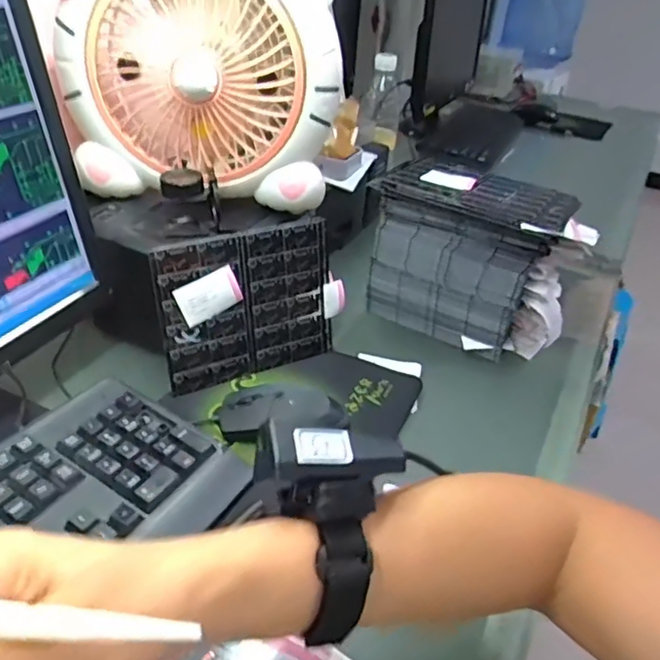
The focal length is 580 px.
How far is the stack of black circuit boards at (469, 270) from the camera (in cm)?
66.8
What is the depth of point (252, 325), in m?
0.558
